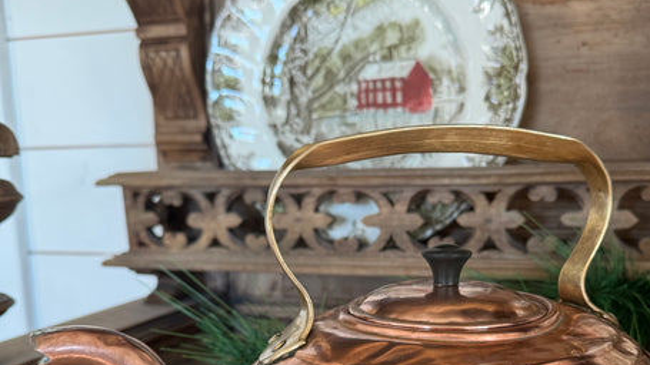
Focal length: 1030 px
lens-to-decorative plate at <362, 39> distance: 856 millimetres
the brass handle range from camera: 498 millimetres
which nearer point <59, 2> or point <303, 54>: point <303, 54>
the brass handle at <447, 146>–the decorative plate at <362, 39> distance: 389 millimetres
